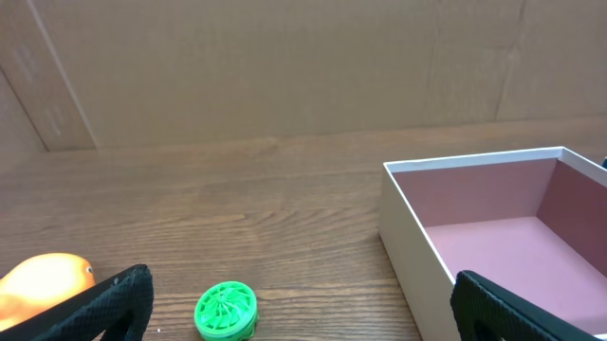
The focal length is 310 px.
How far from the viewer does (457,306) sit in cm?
9.3

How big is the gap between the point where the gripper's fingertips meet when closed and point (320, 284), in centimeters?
21.3

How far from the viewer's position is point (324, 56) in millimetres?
532

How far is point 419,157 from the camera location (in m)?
0.497

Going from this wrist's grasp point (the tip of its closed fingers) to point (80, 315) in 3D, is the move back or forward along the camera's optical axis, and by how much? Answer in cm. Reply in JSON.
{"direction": "back", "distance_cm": 3.0}

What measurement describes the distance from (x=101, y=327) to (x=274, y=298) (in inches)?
8.98

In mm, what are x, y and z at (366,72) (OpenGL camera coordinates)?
(110, 177, -549)

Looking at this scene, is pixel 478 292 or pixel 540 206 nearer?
pixel 478 292

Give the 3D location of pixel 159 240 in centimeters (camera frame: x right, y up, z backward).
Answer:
(-17.2, -8.1, -36.4)

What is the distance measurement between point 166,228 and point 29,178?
0.330 m

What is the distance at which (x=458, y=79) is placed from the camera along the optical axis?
0.560 meters

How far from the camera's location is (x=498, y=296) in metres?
0.075

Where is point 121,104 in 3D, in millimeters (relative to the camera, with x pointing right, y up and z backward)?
(-337, 124, -563)

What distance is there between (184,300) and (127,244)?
0.408 ft

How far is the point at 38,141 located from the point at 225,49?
0.423 m

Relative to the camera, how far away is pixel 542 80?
22.26 inches

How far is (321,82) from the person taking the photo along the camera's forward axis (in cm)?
55.6

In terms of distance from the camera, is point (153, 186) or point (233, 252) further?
point (153, 186)

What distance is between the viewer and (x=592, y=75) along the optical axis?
0.564 metres

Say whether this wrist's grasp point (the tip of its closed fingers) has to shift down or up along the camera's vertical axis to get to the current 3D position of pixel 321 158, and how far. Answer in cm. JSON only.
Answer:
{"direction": "up", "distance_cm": 5.5}

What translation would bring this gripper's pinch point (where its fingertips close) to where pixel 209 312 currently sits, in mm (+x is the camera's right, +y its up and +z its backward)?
(-76, -80, -152)

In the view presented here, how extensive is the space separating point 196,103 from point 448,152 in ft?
1.475

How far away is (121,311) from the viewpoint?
0.257ft

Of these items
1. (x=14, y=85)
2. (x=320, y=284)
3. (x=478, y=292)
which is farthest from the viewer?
(x=14, y=85)

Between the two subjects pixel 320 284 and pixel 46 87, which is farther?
pixel 46 87

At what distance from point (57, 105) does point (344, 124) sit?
536mm

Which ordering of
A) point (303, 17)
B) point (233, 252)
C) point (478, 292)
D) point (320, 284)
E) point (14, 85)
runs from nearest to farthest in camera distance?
point (478, 292) < point (320, 284) < point (233, 252) < point (303, 17) < point (14, 85)
